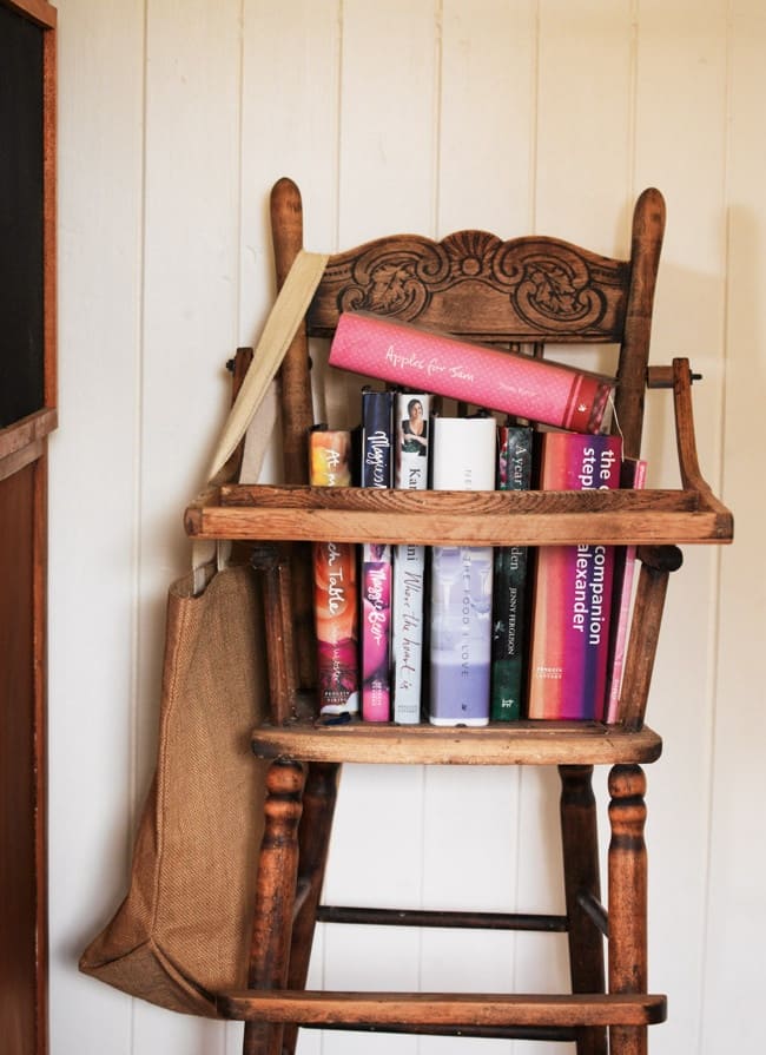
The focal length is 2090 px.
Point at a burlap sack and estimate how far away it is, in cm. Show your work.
Pixel: (197, 811)
Edge pixels: (169, 1006), (229, 571)
Apparent size = √((229 - 169)² + (1006 - 571)²) = 439 px
Real size ≈ 37.7 cm
Depth = focal length · real size / apparent size = 2090 · 37.7 / 439 = 179.5 cm
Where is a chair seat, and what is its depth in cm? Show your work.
Pixel: (461, 745)
Edge pixels: (252, 742), (659, 745)
Apparent size = √((659 - 252)² + (745 - 742)²) = 407 px
Real size ≈ 32.5 cm
Depth = focal length · real size / apparent size = 2090 · 32.5 / 407 = 166.9 cm
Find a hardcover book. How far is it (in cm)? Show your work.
Pixel: (410, 560)
Edge pixels: (405, 723), (413, 393)
Apparent size = √((413 - 405)² + (723 - 393)²) = 330 px
Real size ≈ 27.5 cm
Depth = focal length · real size / apparent size = 2090 · 27.5 / 330 = 174.2 cm
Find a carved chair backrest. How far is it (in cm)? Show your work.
Pixel: (480, 299)
Edge pixels: (278, 278), (653, 296)
Apparent size = √((653 - 278)² + (296 - 278)²) = 375 px
Real size ≈ 33.0 cm
Depth = focal length · real size / apparent size = 2090 · 33.0 / 375 = 183.9 cm
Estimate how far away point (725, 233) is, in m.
1.92
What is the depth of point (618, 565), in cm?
176.6
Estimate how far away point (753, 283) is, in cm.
192.4
